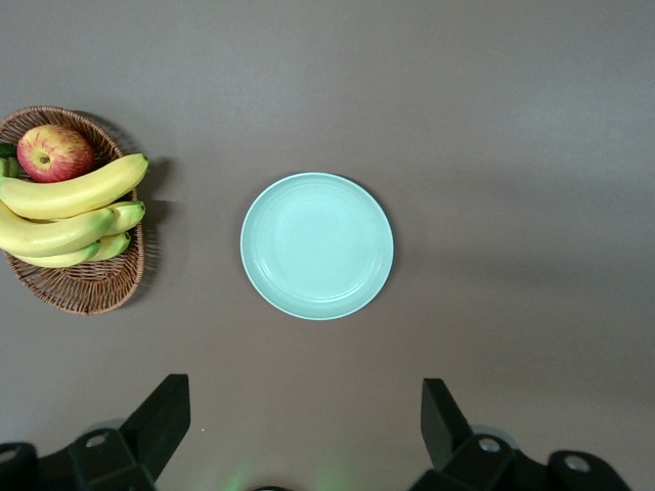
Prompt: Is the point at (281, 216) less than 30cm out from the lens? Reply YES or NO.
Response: NO

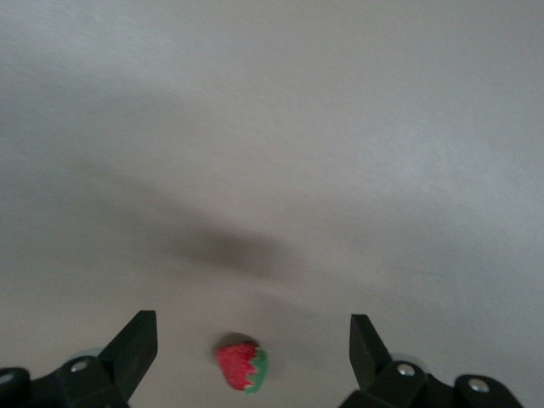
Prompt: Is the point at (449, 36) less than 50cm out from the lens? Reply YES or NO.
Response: YES

